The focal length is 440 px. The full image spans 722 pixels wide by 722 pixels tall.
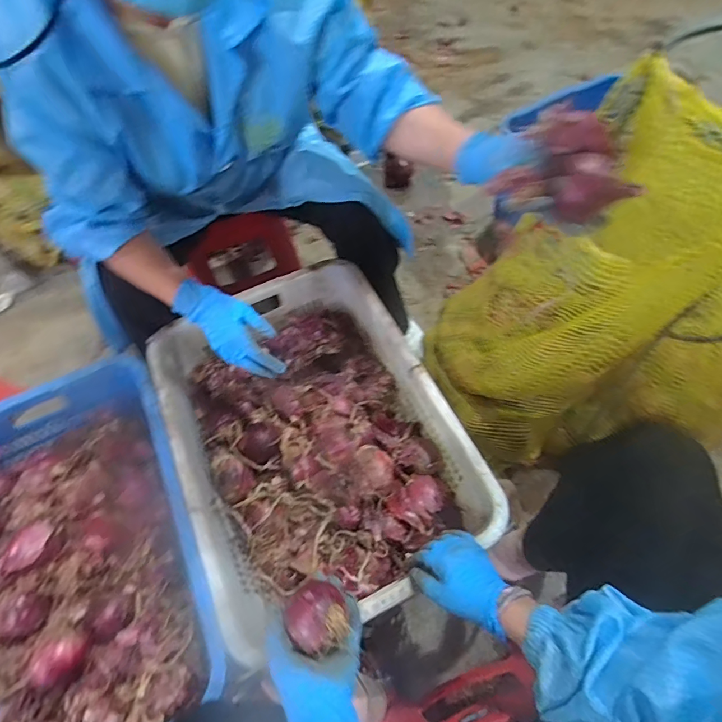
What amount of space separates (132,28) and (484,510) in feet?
2.598

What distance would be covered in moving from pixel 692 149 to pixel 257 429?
2.562 ft

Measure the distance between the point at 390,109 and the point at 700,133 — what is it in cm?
37.9

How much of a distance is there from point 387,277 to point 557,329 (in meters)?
0.370

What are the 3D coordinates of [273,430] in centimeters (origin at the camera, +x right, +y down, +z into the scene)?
(-16.9, 13.4, 85.6)

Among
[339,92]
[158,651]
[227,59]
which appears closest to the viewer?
[227,59]

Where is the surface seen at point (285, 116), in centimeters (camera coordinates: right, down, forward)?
(-10.9, -35.2, 63.3)

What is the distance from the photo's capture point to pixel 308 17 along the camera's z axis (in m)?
0.529

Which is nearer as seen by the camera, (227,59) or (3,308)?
(227,59)

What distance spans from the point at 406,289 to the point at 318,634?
97.1cm

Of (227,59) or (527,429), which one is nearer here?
(227,59)

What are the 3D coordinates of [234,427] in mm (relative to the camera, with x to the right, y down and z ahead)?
(-234, 123, 815)

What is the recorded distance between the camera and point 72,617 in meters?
0.694

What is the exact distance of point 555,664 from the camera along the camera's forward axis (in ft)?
1.424

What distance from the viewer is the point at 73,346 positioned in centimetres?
123.0

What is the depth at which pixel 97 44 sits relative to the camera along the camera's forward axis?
48.6cm

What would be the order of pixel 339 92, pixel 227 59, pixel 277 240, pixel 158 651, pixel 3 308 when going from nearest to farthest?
pixel 227 59 → pixel 339 92 → pixel 158 651 → pixel 277 240 → pixel 3 308

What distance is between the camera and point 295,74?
1.907 ft

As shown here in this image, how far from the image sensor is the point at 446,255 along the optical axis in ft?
4.316

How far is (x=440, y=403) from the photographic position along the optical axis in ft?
2.386

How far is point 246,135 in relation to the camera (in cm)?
63.6

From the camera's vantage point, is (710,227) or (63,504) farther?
(63,504)

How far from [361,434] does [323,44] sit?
599mm
